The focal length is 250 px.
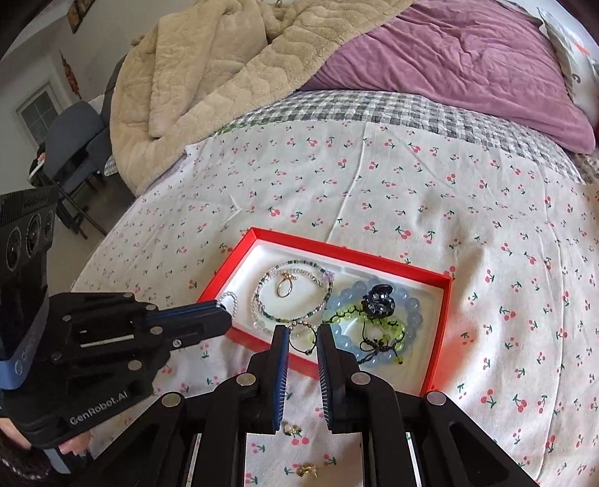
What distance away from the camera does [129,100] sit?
1.925 ft

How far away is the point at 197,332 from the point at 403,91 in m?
0.57

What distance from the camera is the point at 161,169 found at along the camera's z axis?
0.53 m

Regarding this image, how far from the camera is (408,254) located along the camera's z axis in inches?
9.06

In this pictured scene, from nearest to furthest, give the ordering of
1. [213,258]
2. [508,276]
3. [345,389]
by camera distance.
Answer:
[345,389]
[508,276]
[213,258]

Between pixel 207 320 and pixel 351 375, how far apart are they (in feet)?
0.30

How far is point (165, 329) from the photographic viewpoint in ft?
0.37

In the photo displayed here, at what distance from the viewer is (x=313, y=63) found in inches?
18.31

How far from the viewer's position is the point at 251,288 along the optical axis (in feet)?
0.67

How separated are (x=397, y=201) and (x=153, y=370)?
0.28 m

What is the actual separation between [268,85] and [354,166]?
36.2 centimetres

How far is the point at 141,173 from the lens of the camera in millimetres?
559

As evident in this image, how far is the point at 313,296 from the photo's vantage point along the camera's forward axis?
188 millimetres

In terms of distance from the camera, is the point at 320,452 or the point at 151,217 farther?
the point at 151,217

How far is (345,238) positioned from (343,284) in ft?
0.27

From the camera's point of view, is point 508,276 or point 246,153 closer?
point 508,276

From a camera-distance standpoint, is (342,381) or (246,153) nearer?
(342,381)

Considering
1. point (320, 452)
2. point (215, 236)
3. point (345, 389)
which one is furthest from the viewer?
point (215, 236)

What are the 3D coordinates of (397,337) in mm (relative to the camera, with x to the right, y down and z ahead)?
(62, 58, 138)

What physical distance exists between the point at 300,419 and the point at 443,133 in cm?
40.7

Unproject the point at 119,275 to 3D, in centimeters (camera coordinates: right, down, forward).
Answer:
(-30.2, 4.5, 33.0)

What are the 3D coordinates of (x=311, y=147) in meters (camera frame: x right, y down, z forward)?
(0.017, -0.150, 0.365)

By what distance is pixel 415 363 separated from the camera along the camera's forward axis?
134 mm
